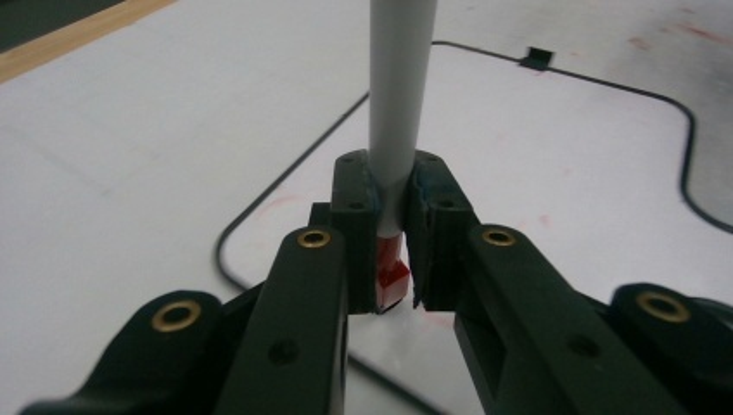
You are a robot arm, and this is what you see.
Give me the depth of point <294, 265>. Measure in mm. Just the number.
69

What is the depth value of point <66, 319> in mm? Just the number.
142

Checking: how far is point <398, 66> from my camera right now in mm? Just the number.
78

